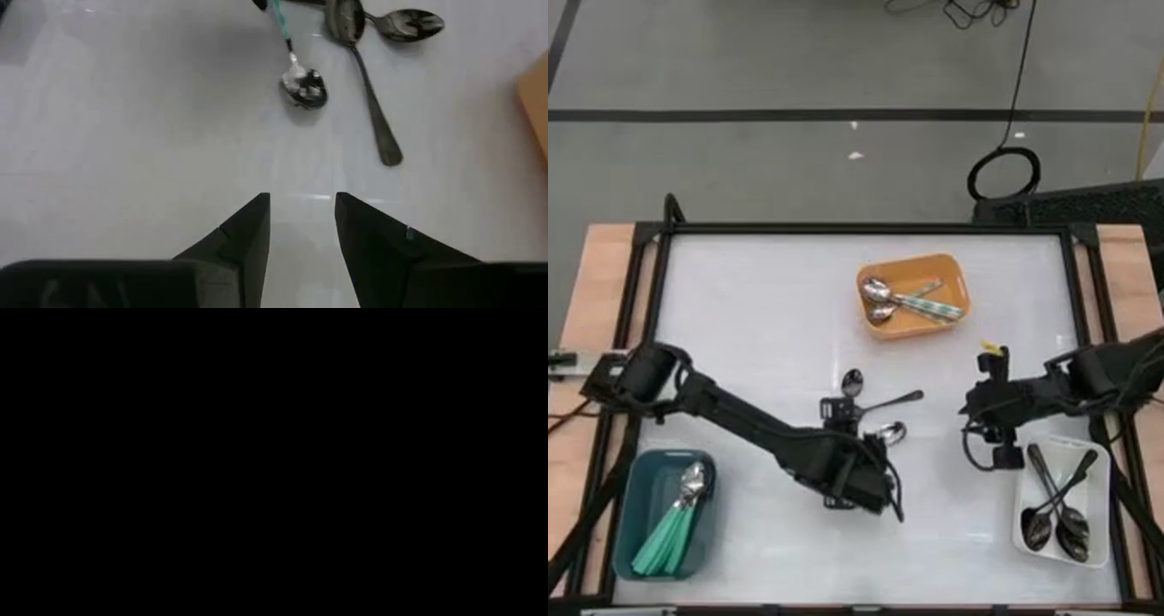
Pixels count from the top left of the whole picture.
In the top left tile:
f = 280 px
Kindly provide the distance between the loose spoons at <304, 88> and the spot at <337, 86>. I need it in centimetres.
3.6 cm
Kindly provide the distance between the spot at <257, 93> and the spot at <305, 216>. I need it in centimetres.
11.5 cm
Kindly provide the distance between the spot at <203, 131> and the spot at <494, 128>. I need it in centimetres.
24.7 cm
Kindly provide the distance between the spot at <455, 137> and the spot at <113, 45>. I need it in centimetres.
32.0 cm
